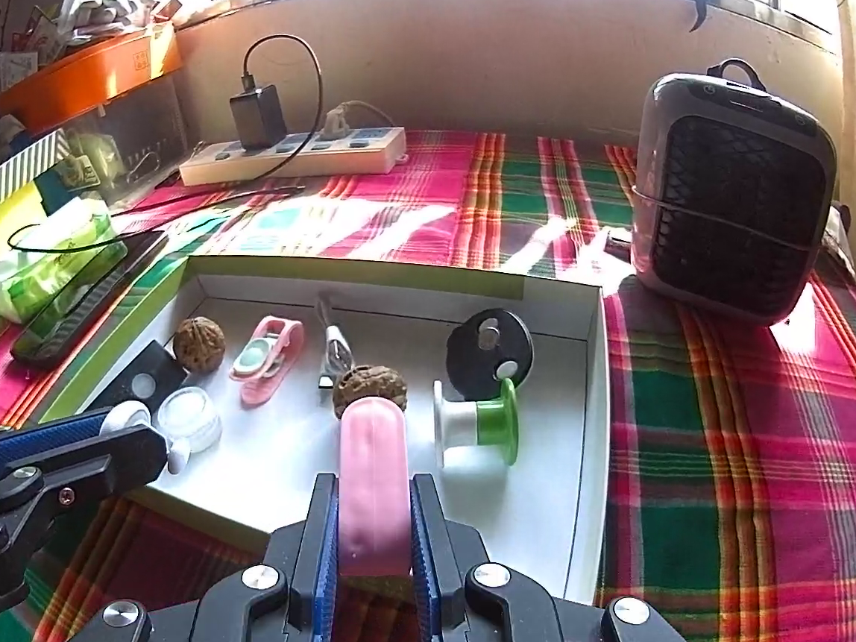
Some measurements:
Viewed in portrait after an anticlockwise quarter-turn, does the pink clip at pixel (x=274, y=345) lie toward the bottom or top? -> bottom
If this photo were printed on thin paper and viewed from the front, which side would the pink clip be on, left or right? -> left
